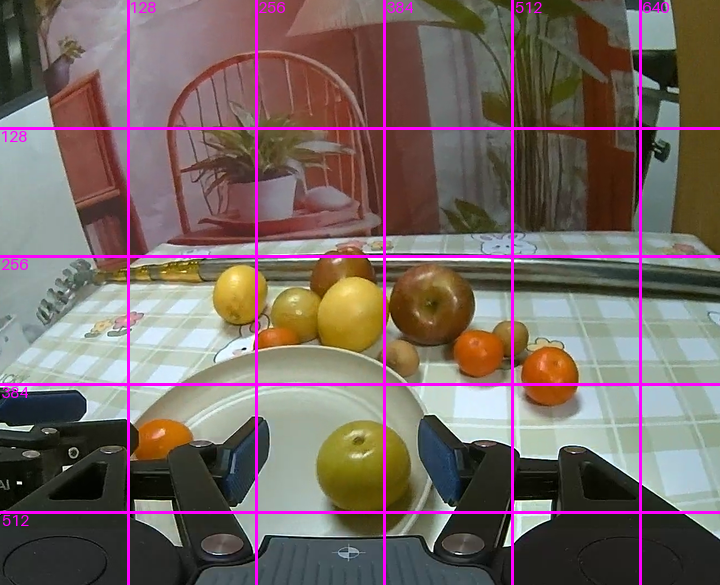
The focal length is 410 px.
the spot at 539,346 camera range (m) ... 0.314
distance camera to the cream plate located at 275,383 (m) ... 0.301
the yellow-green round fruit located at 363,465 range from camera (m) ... 0.183
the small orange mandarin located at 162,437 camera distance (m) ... 0.204
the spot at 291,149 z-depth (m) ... 0.755
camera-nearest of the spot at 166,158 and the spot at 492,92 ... spot at 492,92
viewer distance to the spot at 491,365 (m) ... 0.283
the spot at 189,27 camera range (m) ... 0.644
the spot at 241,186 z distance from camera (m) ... 0.804
